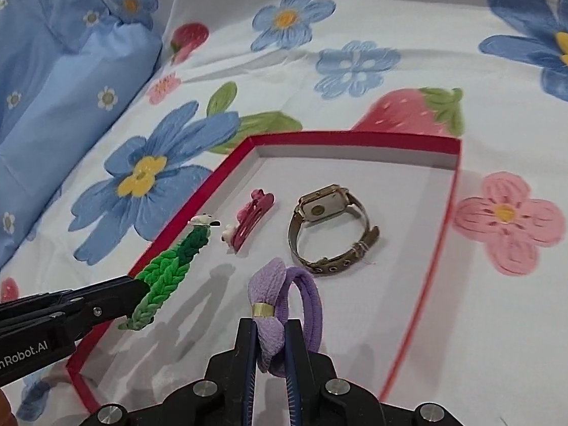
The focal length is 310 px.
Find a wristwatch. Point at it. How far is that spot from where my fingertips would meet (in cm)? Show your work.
Where the fingertips would meet: at (269, 333), depth ≈ 12.9 cm
Wristwatch: at (334, 200), depth ≈ 21.8 cm
Forward = object depth - fingertip depth = 21.8 - 12.9 = 8.9 cm
Right of the fingertips ≈ 4.8 cm
Down from the fingertips ≈ -7.0 cm
Straight-line distance = √(forward² + right² + down²) = √(8.9² + 4.8² + (-7.0)²) = 12.3 cm
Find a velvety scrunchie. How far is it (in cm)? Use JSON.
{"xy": [269, 284], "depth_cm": 14.2}
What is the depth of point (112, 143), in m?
0.499
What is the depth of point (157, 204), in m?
0.331
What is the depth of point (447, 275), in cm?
16.1
